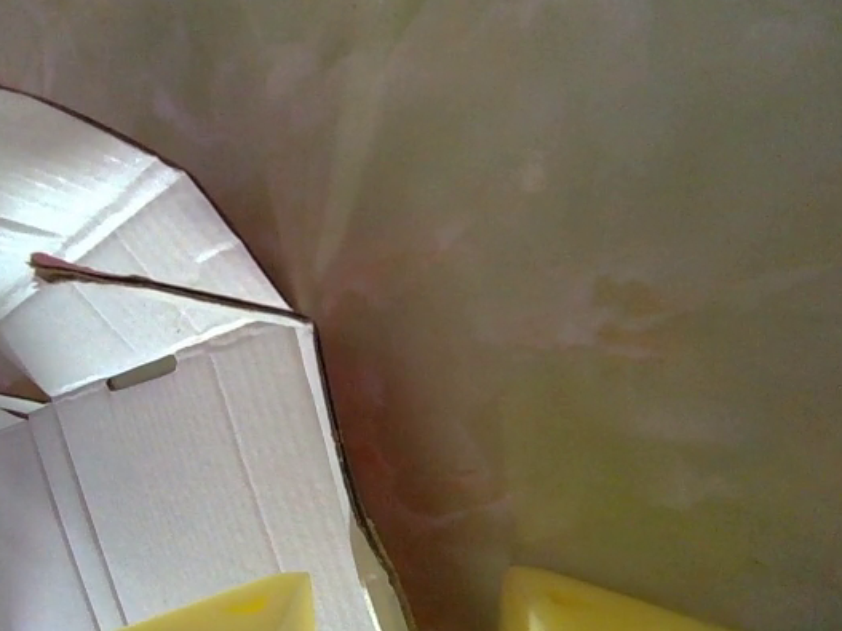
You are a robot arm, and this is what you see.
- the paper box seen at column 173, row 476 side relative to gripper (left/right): Left
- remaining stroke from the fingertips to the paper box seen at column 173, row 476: 56 mm
